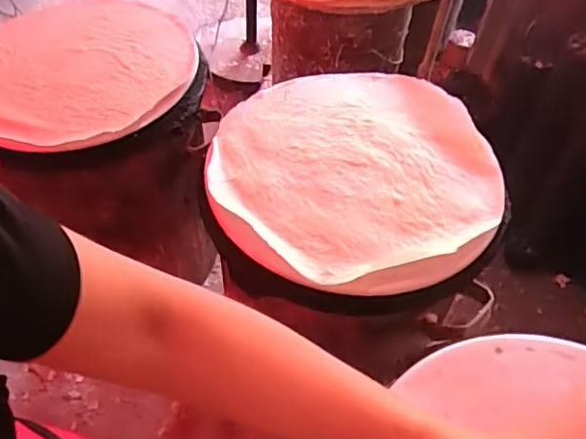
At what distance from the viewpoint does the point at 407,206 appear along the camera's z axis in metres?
0.701

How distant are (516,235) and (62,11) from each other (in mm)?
1218

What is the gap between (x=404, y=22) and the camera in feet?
3.410

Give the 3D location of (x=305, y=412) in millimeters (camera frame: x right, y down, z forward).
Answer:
(7, 115, 345)

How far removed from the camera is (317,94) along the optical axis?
84.2 centimetres

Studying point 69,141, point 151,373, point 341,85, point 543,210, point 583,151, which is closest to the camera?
point 151,373

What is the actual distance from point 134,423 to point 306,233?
932 millimetres

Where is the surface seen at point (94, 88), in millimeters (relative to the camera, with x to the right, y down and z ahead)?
(-301, -198, 827)

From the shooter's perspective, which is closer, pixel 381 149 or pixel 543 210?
pixel 381 149

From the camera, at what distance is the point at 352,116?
80.6 centimetres

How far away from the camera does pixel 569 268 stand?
1.496 meters

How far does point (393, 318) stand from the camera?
717 millimetres

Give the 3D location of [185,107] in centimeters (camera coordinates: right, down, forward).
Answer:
(-16.2, -16.9, 83.6)

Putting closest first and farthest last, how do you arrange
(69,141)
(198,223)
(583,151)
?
(69,141)
(198,223)
(583,151)

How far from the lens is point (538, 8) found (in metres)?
1.429

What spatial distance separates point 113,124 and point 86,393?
2.957 ft

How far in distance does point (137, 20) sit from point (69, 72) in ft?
0.536

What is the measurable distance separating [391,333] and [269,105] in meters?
0.359

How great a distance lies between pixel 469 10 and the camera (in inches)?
82.02

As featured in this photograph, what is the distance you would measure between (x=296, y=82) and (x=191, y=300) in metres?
0.603

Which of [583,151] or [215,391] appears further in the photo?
[583,151]

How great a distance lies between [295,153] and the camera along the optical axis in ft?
2.469

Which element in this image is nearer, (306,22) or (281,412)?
(281,412)
